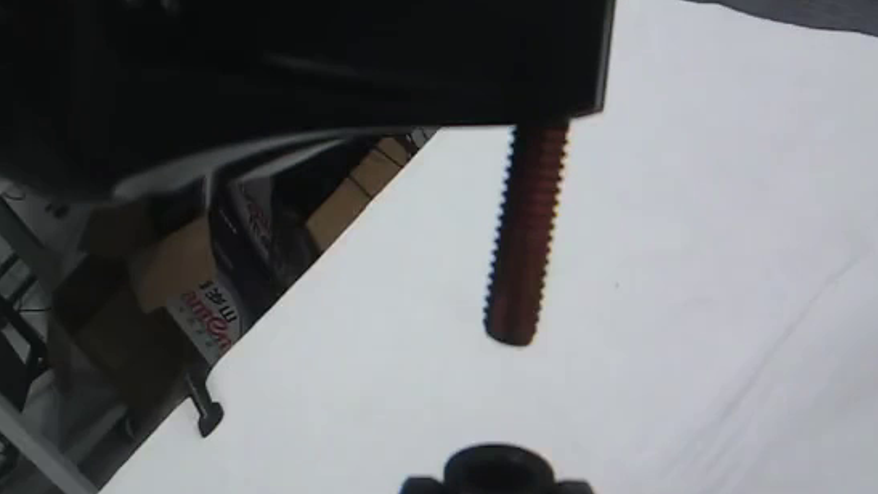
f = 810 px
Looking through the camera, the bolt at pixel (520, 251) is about 11.7 cm away.
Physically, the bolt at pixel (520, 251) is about 3.2 cm in length.
